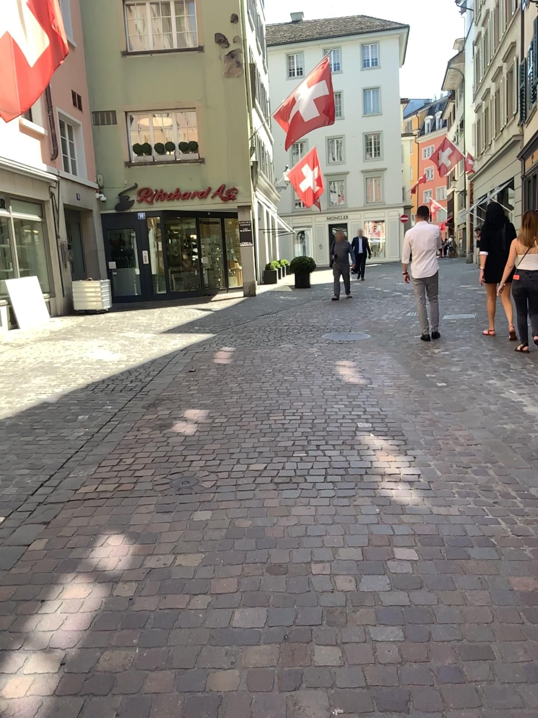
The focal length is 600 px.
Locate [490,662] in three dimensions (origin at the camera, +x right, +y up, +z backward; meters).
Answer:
(0.70, -0.97, -1.92)

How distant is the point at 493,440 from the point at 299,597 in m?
2.24

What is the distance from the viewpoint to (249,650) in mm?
2004

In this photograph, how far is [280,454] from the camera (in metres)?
3.88

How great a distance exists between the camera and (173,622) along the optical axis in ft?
7.16

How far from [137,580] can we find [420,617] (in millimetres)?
1139

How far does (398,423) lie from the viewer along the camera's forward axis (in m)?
4.43

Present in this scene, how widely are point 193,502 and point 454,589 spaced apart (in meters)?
1.46

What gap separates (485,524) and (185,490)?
1597 mm

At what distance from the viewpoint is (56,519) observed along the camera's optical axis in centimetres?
316

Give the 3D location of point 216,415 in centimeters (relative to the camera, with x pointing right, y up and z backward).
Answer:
(-44, -47, -487)

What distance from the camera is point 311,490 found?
329cm

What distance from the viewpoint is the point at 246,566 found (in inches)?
100.0

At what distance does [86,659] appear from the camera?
6.61 feet

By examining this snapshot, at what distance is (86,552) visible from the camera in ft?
9.06

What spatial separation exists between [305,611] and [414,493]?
120 cm

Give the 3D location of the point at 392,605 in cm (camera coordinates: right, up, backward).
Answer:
(45, -92, -222)
